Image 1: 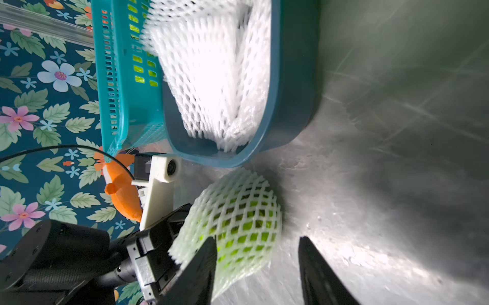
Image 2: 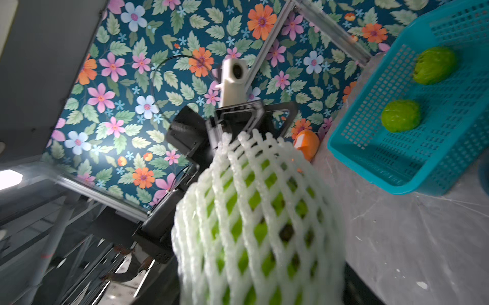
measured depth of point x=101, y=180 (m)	0.71
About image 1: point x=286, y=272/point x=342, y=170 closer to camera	point x=342, y=170
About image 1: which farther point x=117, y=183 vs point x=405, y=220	point x=117, y=183
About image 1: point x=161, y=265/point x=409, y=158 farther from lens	point x=161, y=265
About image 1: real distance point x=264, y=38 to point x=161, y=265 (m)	0.23
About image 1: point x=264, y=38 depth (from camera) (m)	0.12
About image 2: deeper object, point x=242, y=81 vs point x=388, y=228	point x=388, y=228
